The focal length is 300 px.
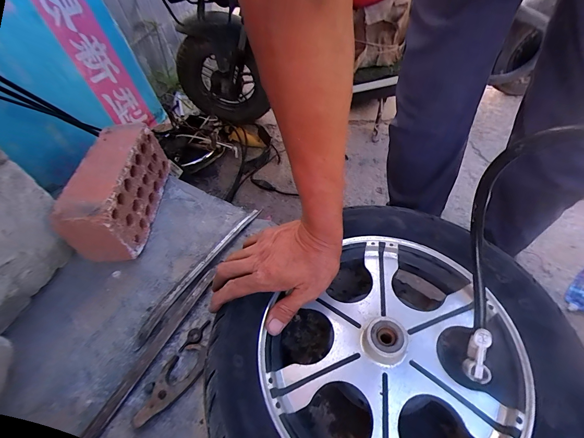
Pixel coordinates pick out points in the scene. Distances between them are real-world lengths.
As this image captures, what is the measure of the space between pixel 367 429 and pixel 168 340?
0.267m

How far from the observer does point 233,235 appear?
499 millimetres

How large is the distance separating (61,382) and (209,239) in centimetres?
26.7

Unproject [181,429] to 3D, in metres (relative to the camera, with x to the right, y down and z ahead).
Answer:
(-0.126, 0.241, 0.344)

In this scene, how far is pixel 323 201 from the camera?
319mm

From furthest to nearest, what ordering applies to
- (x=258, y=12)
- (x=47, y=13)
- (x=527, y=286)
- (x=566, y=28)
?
1. (x=47, y=13)
2. (x=566, y=28)
3. (x=527, y=286)
4. (x=258, y=12)

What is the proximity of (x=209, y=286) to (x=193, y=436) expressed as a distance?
181 millimetres

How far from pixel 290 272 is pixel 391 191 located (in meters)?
0.521

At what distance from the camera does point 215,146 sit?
117.2 centimetres

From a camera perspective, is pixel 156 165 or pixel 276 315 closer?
pixel 276 315

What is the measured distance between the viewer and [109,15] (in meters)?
0.627

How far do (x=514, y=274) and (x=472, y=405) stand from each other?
150mm

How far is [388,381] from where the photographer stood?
0.991ft

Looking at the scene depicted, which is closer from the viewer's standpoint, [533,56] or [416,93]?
[416,93]

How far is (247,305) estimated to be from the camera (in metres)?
0.348

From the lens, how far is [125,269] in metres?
0.488

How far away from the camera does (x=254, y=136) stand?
1.275m

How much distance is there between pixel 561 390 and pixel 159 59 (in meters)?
1.617

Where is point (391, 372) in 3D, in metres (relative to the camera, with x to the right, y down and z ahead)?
(0.101, 0.156, 0.306)

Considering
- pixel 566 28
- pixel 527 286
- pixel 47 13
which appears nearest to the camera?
pixel 527 286

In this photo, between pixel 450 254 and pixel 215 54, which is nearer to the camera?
pixel 450 254

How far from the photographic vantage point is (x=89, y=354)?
1.333 ft

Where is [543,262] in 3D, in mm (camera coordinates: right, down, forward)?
(684, 119, 821)
